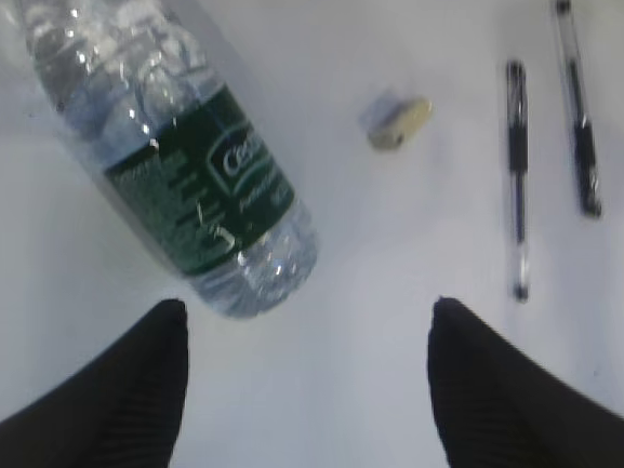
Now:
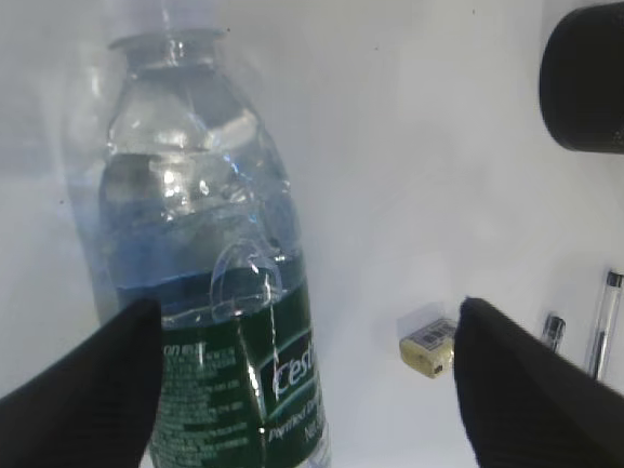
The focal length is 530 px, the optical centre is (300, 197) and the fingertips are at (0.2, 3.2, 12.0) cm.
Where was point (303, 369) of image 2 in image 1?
[248, 152]
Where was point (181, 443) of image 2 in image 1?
[181, 236]
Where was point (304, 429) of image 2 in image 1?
[270, 198]
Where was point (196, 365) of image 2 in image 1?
[160, 173]
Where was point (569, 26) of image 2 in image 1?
out of view
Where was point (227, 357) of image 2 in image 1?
[179, 157]
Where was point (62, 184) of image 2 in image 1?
[25, 101]
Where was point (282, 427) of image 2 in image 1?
[248, 199]
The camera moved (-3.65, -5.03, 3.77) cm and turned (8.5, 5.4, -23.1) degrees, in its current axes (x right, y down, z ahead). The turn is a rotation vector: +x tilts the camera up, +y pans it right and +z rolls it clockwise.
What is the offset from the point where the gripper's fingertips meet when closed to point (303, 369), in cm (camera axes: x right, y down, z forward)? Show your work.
Same point in image 1: (248, 152)
Lens distortion: small
Without the rotation = (248, 152) rotated by (-8.5, -5.4, 23.1) degrees = (205, 202)
Parallax in y = 202 - 369 = -167 px
Pixels from centre = 202 - 197 = 5 px
Depth = (focal length * move down - pixels from centre * move ahead) / parallax = (530 * (-5.03) - 5 * 3.77) / (-167) = (-2665.9 - 18.85) / (-167) = -2684.75 / (-167) = 16.1 cm
Right of the camera = (x - centre x) * depth / focal length = (303 - 300) * 16.1 / 530 = 0.1 cm
Down from the camera = (y - centre y) * depth / focal length = (369 - 197) * 16.1 / 530 = 5.2 cm
From the fingertips = (right, down, depth) - fingertips = (0.1, 5.2, 16.1) - (0.2, 3.2, 12.0) = (-0.1, 2.0, 4.1) cm
If I closed now, would that point be between the fingertips? no
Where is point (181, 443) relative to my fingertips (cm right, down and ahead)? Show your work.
Same point in image 1: (181, 236)
Lens distortion: small
Without the rotation = (181, 236) rotated by (-8.5, -5.4, 23.1) degrees = (104, 254)
Parallax in y = 254 - 443 = -189 px
Pixels from centre = 254 - 197 = 57 px
Depth = (focal length * move down - pixels from centre * move ahead) / parallax = (530 * (-5.03) - 57 * 3.77) / (-189) = (-2665.9 - 214.89) / (-189) = -2880.79 / (-189) = 15.2 cm
Right of the camera = (x - centre x) * depth / focal length = (181 - 300) * 15.2 / 530 = -3.4 cm
Down from the camera = (y - centre y) * depth / focal length = (443 - 197) * 15.2 / 530 = 7.1 cm
From the fingertips = (right, down, depth) - fingertips = (-3.4, 7.1, 15.2) - (0.2, 3.2, 12.0) = (-3.6, 3.9, 3.2) cm
If I closed now, would that point be between the fingertips? no
